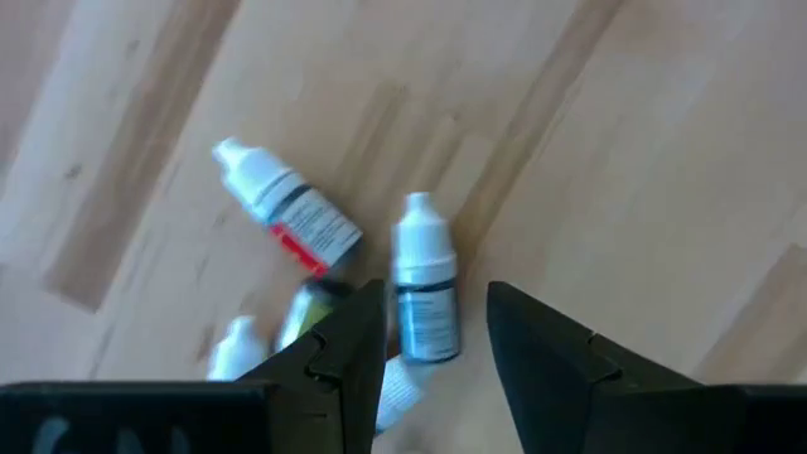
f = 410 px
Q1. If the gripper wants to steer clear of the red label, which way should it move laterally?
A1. Right.

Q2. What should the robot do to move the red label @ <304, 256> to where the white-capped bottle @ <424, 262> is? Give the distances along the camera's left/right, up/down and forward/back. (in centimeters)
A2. Right 3.2 centimetres; down 0.2 centimetres; forward 0.3 centimetres.

